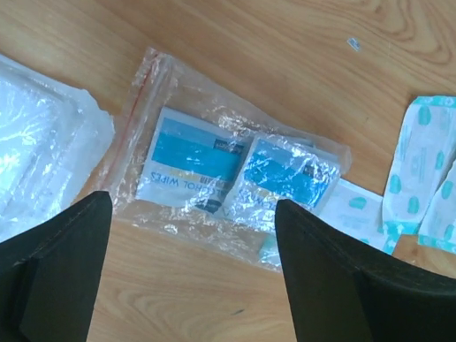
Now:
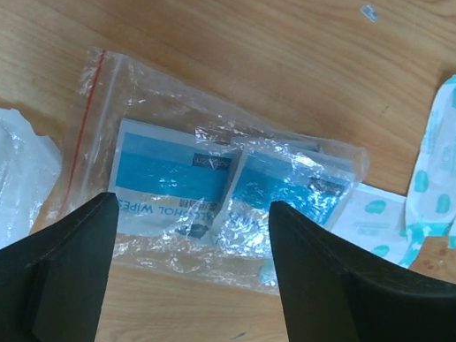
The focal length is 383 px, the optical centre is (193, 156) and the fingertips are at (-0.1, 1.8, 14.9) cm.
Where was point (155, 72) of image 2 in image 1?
[194, 72]
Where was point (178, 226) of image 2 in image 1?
[197, 200]
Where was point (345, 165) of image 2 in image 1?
[333, 159]
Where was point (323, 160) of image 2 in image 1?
[315, 153]
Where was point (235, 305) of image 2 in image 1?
[237, 280]
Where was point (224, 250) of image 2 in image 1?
[232, 223]
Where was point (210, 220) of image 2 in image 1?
[223, 196]
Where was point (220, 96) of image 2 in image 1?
[240, 95]
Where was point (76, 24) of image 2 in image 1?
[138, 31]
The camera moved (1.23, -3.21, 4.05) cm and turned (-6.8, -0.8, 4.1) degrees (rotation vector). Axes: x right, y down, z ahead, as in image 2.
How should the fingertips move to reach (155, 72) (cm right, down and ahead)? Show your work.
In image 1: (194, 72)
Lens distortion: small
With the camera's turn undone = (194, 72) rotated by (6.8, 0.8, -4.1) degrees = (192, 23)
Disparity in y = 23 - 72 = -49 px
Pixels from centre = 23 - 156 = -133 px
Depth = (focal length * move down - pixels from centre * move ahead) / disparity = (383 * (-3.21) - (-133) * 4.05) / (-49) = (-1229.43 - (-538.65)) / (-49) = -690.78 / (-49) = 14.1 cm
Right of the camera = (x - centre x) * depth / focal length = (155 - 193) * 14.1 / 383 = -1.4 cm
Down from the camera = (y - centre y) * depth / focal length = (72 - 156) * 14.1 / 383 = -3.1 cm
Offset = (right, down, depth) - fingertips = (-1.4, -3.1, 14.1) - (-0.1, 1.8, 14.9) = (-1.3, -4.9, -0.8) cm
Is that point where the fingertips would close? no
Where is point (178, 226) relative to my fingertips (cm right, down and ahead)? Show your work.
In image 1: (197, 200)
Lens distortion: small
With the camera's turn undone = (197, 200) rotated by (6.8, 0.8, -4.1) degrees = (204, 154)
Disparity in y = 154 - 226 = -72 px
Pixels from centre = 154 - 156 = -2 px
Depth = (focal length * move down - pixels from centre * move ahead) / disparity = (383 * (-3.21) - (-2) * 4.05) / (-72) = (-1229.43 - (-8.1)) / (-72) = -1221.33 / (-72) = 17.0 cm
Right of the camera = (x - centre x) * depth / focal length = (178 - 193) * 17.0 / 383 = -0.7 cm
Down from the camera = (y - centre y) * depth / focal length = (226 - 156) * 17.0 / 383 = 3.1 cm
Offset = (right, down, depth) - fingertips = (-0.7, 3.1, 17.0) - (-0.1, 1.8, 14.9) = (-0.6, 1.3, 2.1) cm
Is that point where the fingertips would close? no
